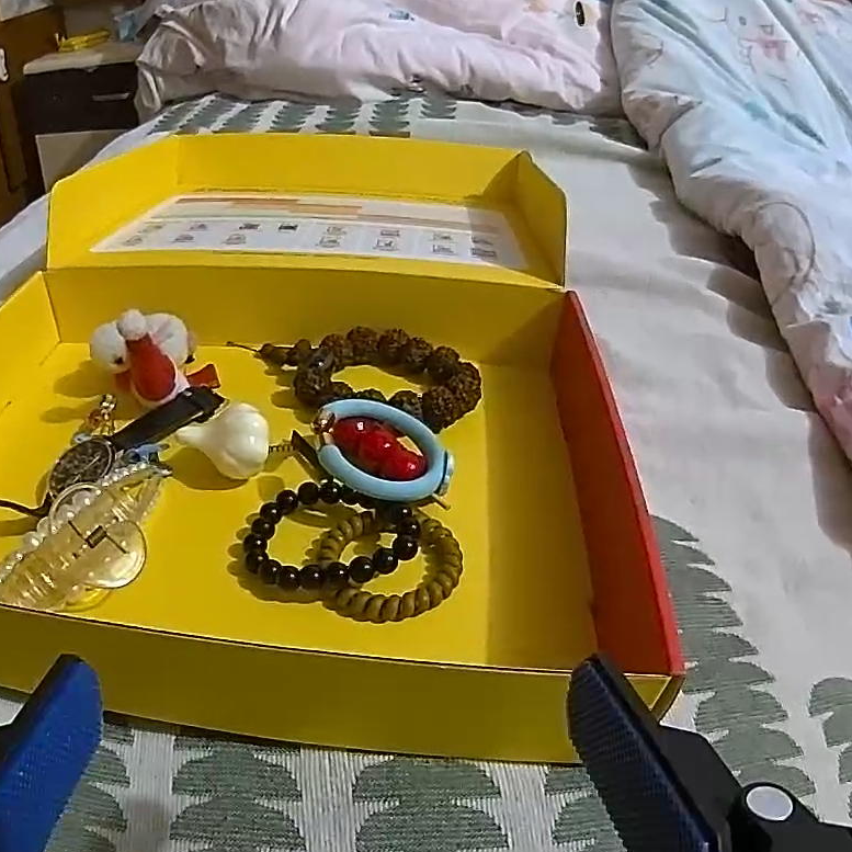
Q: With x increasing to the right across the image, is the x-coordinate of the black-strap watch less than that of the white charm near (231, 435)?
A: Yes
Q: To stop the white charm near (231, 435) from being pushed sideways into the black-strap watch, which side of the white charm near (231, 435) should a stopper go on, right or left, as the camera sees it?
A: Left
